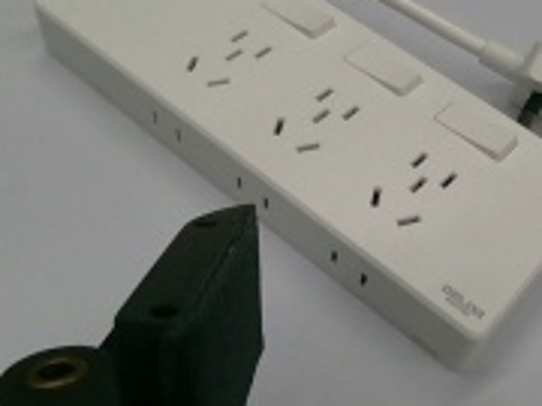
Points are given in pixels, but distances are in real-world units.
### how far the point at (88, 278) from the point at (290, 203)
Around 71 millimeters.

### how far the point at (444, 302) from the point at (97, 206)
Around 128 millimeters.

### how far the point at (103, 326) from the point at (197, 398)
Around 148 millimeters.

